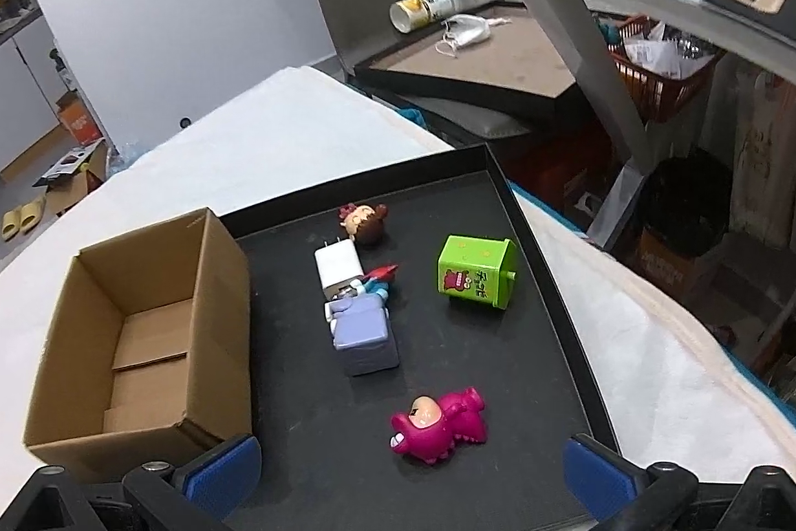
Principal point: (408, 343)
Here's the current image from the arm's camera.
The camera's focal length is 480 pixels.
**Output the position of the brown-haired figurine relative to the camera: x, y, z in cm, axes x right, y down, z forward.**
-4.5, -9.0, 42.4

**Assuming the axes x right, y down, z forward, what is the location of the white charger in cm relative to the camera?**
-6.4, -4.4, 40.7

